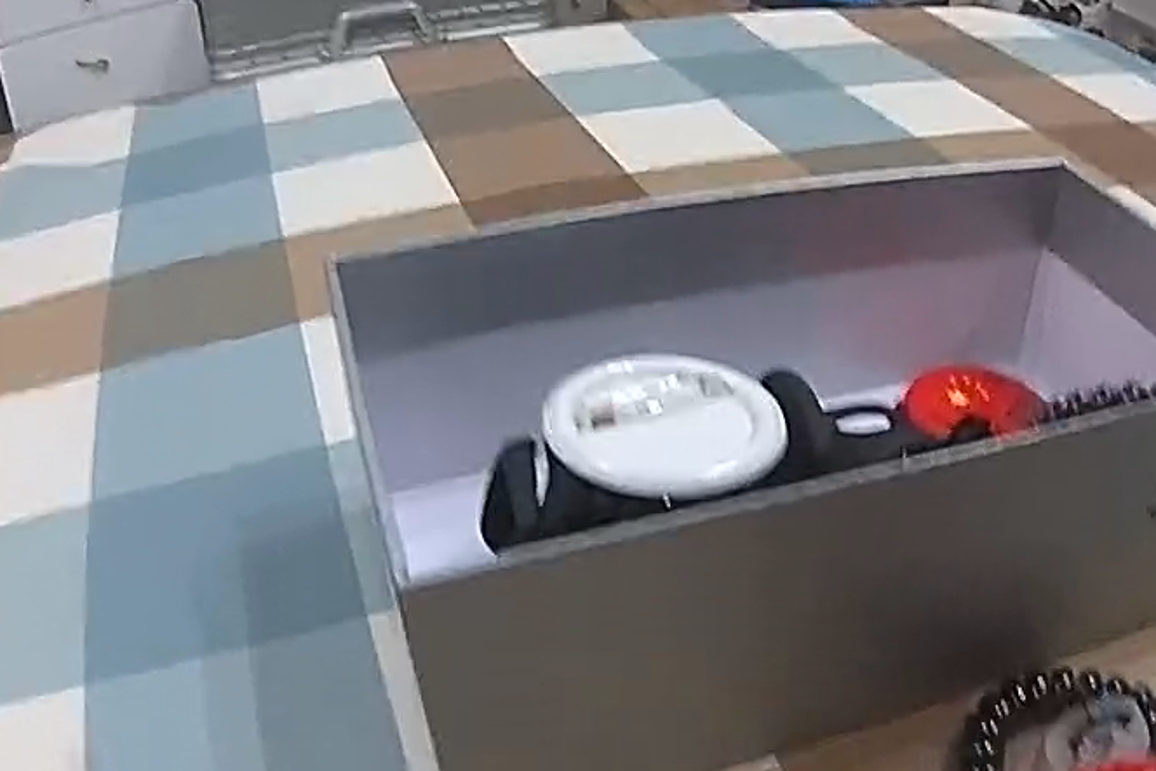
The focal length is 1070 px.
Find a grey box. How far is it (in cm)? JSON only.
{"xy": [617, 663], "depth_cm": 16.1}
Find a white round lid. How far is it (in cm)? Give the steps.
Pixel: (665, 427)
Edge pixels: (542, 428), (784, 428)
Size in pixels = 784 − 542 = 242 px
Real size ≈ 4.3 cm
Depth = focal length × real size ÷ size in pixels = 1070 × 4.3 ÷ 242 = 19.0 cm
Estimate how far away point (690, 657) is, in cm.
16.6
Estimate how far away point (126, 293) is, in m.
0.33
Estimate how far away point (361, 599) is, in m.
0.23
